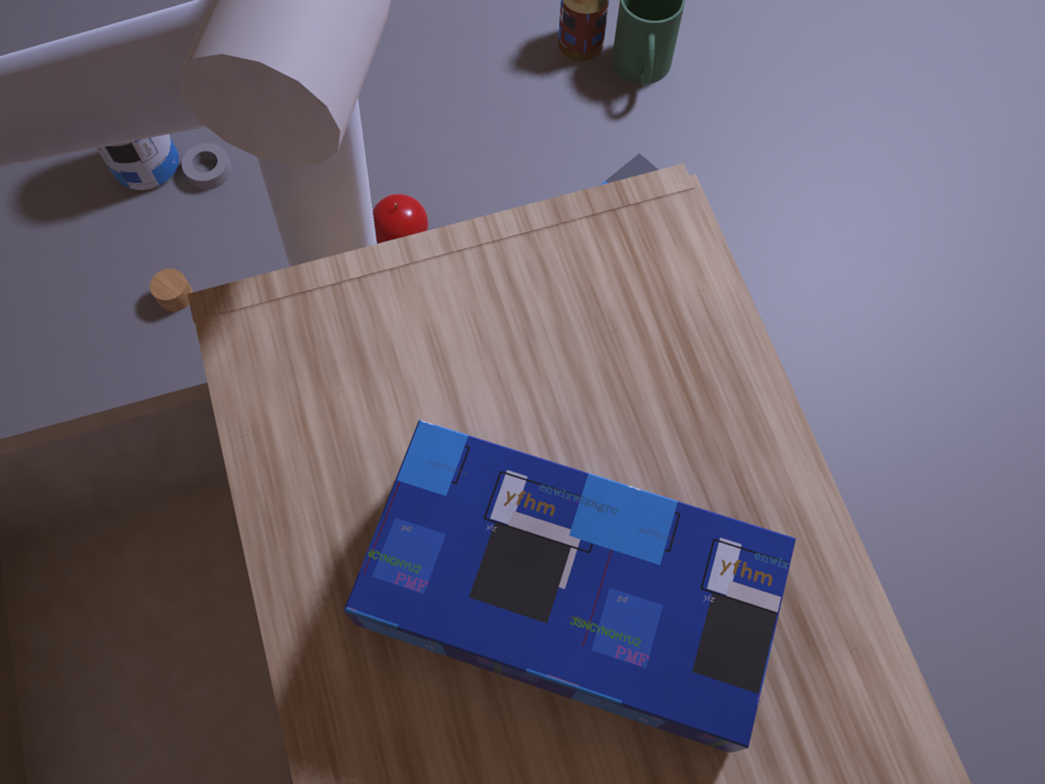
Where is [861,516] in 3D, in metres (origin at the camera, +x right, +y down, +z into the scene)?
(0.373, 0.136, 1.102)

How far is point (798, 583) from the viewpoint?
1.337ft

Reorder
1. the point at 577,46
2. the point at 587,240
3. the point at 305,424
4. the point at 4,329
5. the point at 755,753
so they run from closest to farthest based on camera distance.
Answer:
the point at 755,753 < the point at 305,424 < the point at 587,240 < the point at 4,329 < the point at 577,46

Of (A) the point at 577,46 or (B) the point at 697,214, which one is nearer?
(B) the point at 697,214

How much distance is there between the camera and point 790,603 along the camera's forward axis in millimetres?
404

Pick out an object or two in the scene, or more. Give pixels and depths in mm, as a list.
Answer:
- cylinder [171, 289]: 1165 mm

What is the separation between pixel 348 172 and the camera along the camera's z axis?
48.9 centimetres

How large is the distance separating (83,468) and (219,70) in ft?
0.745

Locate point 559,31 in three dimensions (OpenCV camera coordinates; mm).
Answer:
(49, -475, 1321)

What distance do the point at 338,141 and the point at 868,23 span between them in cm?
116.4

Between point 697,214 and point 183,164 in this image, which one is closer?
point 697,214

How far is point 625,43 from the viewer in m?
1.269

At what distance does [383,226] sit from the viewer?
117.0cm

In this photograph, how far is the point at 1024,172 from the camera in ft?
4.191

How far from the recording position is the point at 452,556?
1.233 feet

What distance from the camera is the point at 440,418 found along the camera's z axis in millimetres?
433

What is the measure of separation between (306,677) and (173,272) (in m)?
0.884

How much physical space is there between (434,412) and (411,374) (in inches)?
0.83
